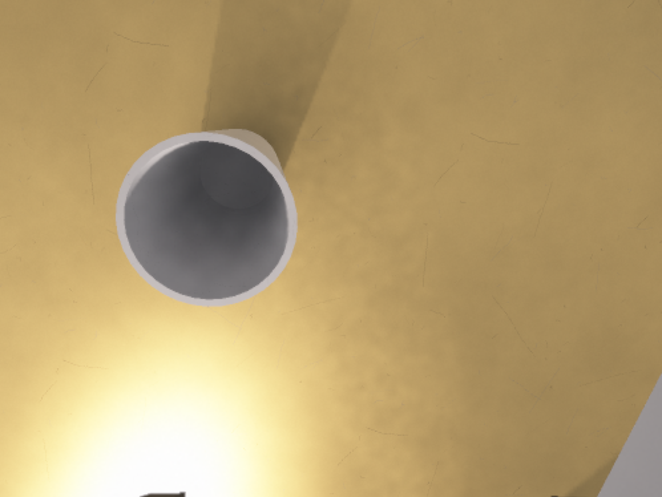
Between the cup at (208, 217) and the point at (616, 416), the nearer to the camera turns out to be the cup at (208, 217).
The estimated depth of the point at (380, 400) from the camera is 35.6 centimeters.
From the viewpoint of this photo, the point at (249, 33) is 28.2 centimeters away.
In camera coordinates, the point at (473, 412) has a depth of 36.2 centimeters.
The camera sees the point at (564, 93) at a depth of 30.1 centimeters.
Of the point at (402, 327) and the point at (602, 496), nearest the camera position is the point at (402, 327).
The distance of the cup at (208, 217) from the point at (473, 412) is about 21.4 centimeters.
